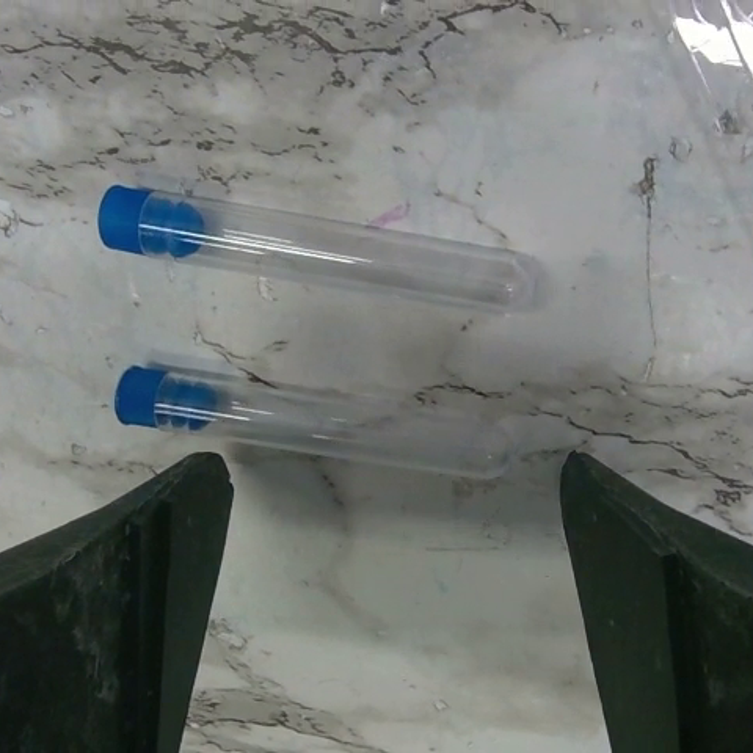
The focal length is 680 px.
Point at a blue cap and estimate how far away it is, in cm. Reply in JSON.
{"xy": [179, 218], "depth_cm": 12.9}
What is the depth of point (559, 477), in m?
0.152
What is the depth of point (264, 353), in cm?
14.8
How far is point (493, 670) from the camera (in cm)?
17.8
